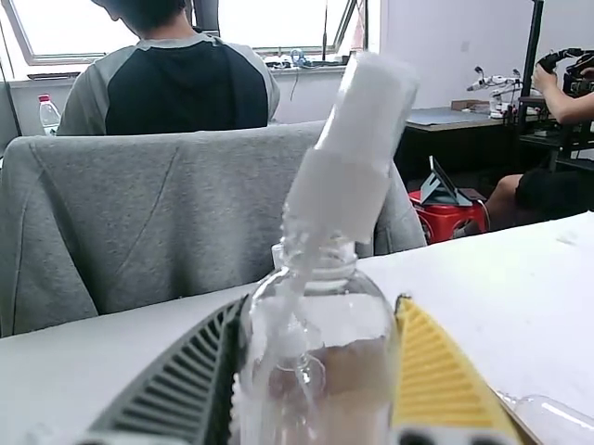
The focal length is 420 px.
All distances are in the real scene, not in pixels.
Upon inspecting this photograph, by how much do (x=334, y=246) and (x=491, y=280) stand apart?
0.47 meters

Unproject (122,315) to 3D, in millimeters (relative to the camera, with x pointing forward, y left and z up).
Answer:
(476, 199, -104)

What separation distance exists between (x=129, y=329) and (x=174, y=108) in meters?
0.38

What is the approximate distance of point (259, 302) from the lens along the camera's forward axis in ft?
0.40

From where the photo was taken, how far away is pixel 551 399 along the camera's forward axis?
1.119 ft

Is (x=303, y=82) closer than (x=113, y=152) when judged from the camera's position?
No

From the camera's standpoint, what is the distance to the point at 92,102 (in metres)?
0.67

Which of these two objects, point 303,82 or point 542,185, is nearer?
point 542,185

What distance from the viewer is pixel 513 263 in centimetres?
55.5

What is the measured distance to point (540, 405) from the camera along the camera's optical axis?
13.23 inches

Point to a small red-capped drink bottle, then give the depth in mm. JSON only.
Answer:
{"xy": [46, 113], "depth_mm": 1069}

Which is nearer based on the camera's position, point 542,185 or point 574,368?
point 574,368

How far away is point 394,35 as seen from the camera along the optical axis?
232.8 cm

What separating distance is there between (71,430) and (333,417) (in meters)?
0.30

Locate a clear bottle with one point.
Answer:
[316,380]

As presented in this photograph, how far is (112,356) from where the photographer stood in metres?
0.41

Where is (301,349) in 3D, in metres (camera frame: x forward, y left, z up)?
(0.117, -0.001, -0.035)

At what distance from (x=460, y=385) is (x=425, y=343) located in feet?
0.06

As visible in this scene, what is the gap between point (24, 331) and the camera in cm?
45.9
